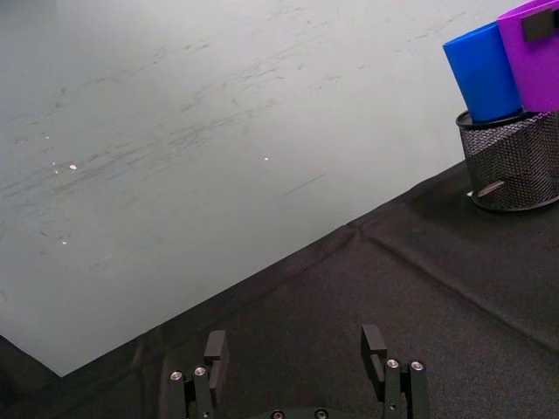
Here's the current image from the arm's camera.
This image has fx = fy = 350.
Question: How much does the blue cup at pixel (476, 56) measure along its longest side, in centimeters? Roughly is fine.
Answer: 8cm

